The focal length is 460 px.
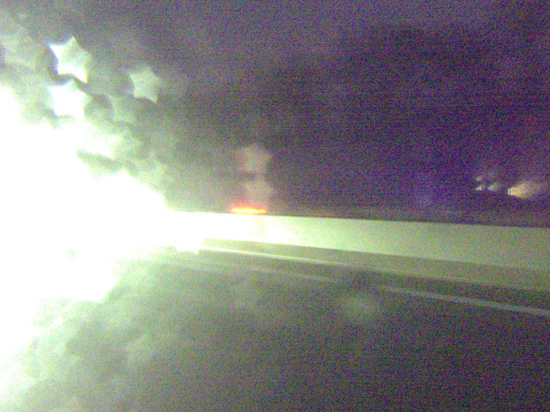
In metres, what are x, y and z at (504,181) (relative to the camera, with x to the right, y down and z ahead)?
(16.87, -1.74, 33.72)

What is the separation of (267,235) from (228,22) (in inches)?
367

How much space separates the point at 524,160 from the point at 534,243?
29.6 metres

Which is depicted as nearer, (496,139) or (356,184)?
(496,139)

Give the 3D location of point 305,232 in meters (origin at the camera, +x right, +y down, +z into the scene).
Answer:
(0.65, 0.53, 9.75)

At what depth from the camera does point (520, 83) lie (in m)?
39.2

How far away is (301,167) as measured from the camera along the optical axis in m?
45.7

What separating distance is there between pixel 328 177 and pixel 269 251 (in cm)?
3438

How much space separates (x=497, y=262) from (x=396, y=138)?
36950 millimetres

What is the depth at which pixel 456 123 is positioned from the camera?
153ft

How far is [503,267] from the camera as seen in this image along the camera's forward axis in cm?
700

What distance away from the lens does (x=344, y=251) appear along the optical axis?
900 cm

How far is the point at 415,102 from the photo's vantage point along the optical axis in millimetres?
47322

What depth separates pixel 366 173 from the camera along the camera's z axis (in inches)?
1615

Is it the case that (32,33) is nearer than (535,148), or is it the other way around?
(32,33)

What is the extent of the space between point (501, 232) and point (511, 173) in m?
30.8

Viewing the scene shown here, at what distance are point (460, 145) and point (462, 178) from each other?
5547mm

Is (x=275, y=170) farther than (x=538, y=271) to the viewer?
Yes

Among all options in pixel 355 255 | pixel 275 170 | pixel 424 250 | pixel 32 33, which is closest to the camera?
pixel 32 33

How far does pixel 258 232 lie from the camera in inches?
421

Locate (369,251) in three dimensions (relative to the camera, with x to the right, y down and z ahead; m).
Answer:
(1.78, 0.82, 8.68)

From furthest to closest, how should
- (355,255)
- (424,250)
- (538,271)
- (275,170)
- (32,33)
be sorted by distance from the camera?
(275,170), (355,255), (424,250), (538,271), (32,33)

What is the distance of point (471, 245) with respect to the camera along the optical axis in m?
7.39
